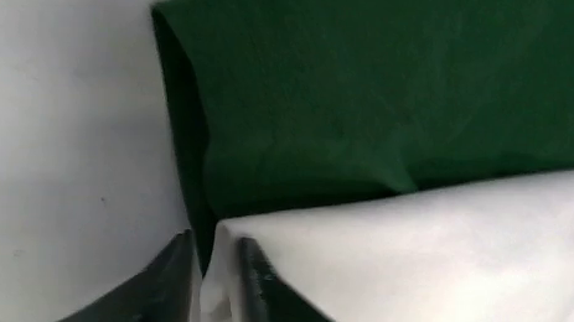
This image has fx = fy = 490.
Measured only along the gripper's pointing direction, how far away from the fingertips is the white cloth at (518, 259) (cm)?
2.4 cm
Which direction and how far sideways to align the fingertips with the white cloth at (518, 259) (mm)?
Right: 123 mm
